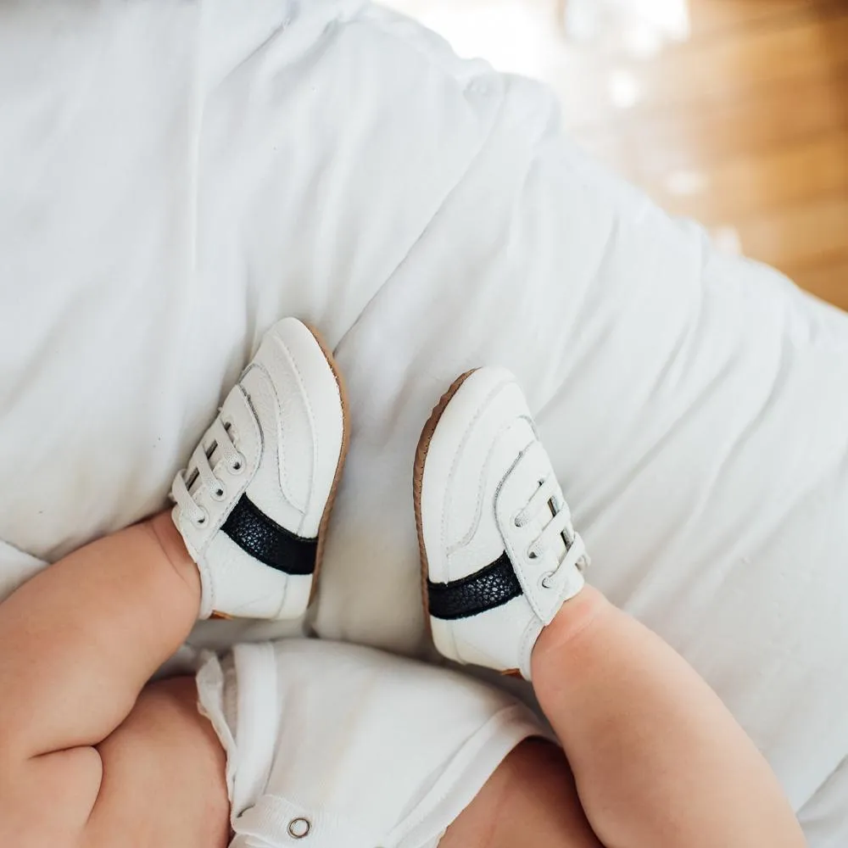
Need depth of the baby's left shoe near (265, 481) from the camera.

The camera is 497 millimetres from the baby's left shoe near (265, 481).

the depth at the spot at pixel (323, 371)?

About 489 millimetres.

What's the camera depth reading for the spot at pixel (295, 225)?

Close to 496 millimetres.

